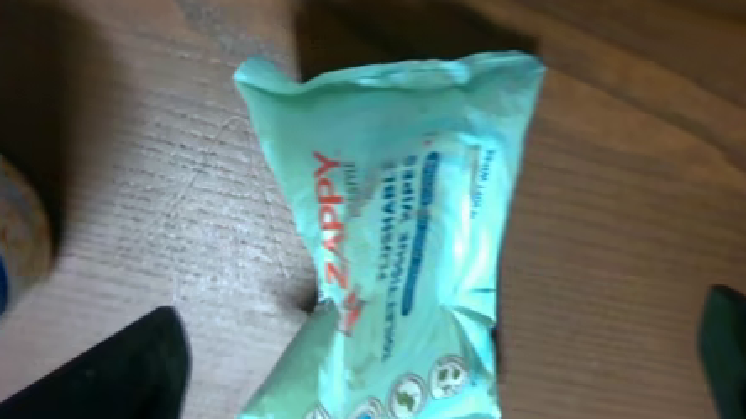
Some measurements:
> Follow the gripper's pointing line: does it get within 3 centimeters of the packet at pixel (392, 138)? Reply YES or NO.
YES
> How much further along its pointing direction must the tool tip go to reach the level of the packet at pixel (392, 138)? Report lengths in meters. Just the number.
0.057
